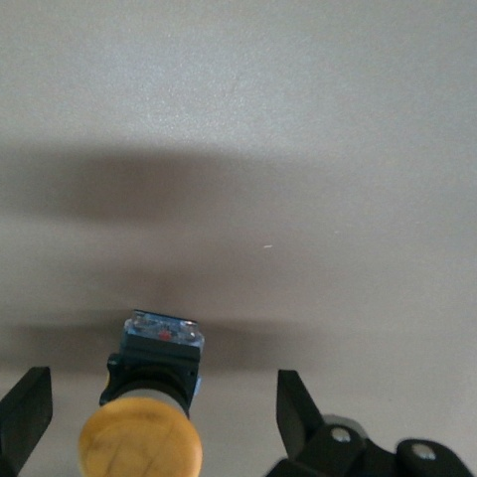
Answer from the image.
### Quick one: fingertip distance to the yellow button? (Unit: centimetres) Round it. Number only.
5

